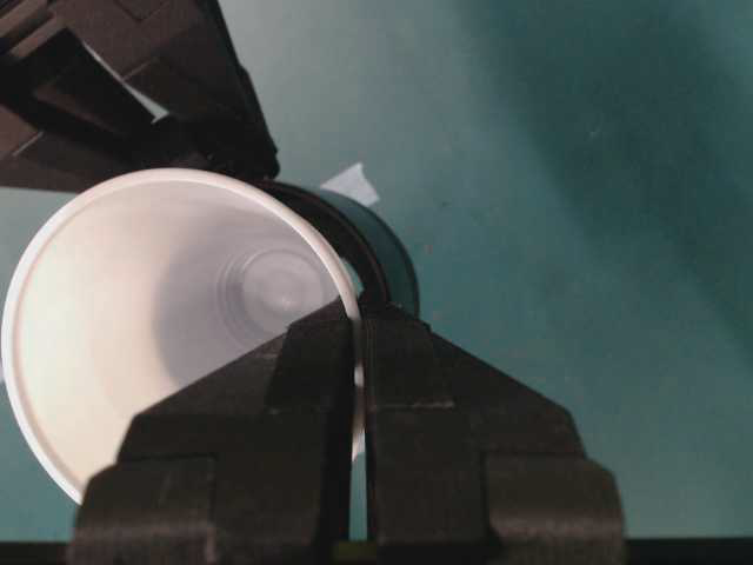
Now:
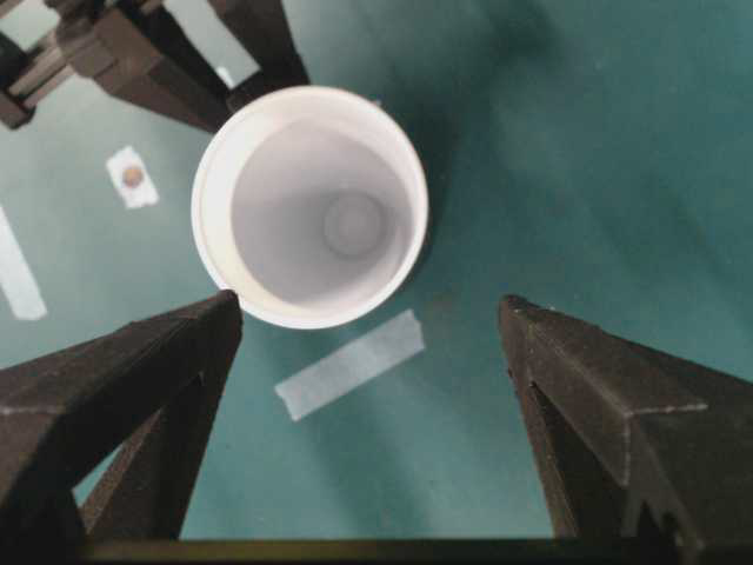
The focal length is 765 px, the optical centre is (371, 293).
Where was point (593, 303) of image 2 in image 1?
[582, 385]
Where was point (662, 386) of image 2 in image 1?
on the gripper
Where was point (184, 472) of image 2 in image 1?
on the gripper
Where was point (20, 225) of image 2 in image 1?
out of view
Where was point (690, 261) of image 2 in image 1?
[683, 344]
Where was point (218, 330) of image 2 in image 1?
on the gripper
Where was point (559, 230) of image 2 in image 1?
[547, 307]
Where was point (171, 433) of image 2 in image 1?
on the gripper
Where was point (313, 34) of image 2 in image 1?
[288, 91]
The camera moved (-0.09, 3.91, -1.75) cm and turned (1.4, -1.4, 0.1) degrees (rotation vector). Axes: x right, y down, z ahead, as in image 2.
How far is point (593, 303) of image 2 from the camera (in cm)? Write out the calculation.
In image 1: (582, 385)
Lens distortion: small
Without the rotation = (582, 385) rotated by (-1.4, 1.4, -0.1) degrees = (603, 404)
Shift in y = 404 - 303 = 101 px
Pixels from centre = 404 - 293 = 111 px
Depth = (focal length * move down - pixels from centre * move ahead) / shift = (765 * 3.91 - 111 * (-1.75)) / 101 = (2991.15 - (-194.25)) / 101 = 3185.4 / 101 = 31.5 cm
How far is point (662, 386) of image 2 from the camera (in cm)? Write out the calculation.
In image 1: it moves with the camera, so can't triangulate
Depth ~ 9.3 cm
